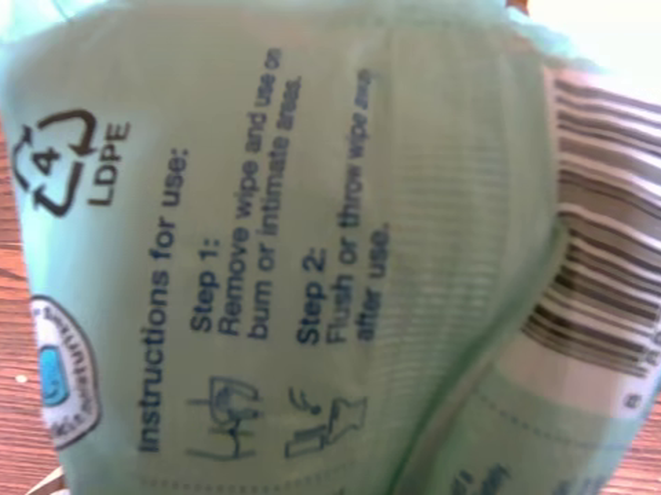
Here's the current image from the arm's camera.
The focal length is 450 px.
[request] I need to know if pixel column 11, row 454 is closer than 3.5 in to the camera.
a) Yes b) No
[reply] b
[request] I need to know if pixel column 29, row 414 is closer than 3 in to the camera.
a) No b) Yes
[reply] a
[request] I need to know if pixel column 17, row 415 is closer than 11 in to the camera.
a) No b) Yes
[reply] b
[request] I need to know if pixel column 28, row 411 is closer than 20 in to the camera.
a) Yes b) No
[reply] a
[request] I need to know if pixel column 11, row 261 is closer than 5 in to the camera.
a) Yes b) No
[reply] b
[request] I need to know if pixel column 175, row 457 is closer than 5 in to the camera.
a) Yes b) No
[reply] a
